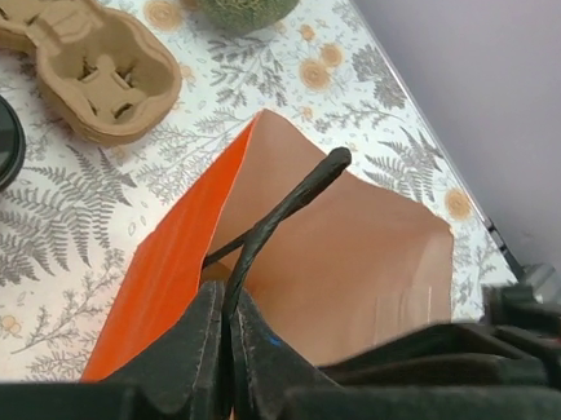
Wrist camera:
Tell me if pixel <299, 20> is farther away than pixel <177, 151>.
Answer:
yes
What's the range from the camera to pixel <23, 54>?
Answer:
Pixel <23, 54> sits about 44.4 centimeters away.
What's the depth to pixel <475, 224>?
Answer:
About 65.4 centimeters from the camera.
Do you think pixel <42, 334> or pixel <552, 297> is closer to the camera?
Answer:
Pixel <42, 334> is closer.
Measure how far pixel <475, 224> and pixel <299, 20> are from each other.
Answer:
Around 32.9 centimeters, point to point.
